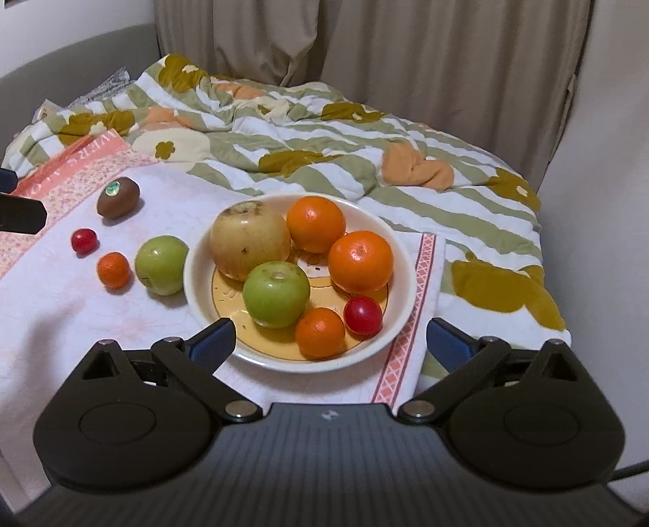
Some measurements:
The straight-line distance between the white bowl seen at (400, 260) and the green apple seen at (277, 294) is 12.2 cm.
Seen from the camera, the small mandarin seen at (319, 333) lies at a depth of 20.7 cm.
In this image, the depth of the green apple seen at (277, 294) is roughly 21.1 cm.
